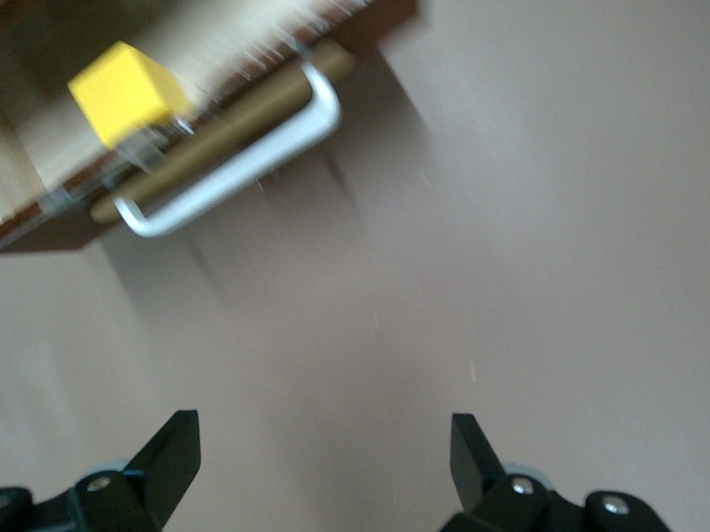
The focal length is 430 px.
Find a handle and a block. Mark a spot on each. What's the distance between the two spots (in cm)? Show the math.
Handle: pixel (233, 166), depth ~ 31.0 cm
Block: pixel (129, 92), depth ~ 27.4 cm
Gap across the image ~ 7.0 cm
Depth gap = 31.0 - 27.4 = 3.6 cm
Distance = sqrt(gap across the image**2 + depth gap**2) = sqrt(7.0**2 + 3.6**2) = 7.9 cm
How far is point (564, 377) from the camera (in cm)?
39.3
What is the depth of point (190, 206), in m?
0.32
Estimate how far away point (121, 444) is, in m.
0.47
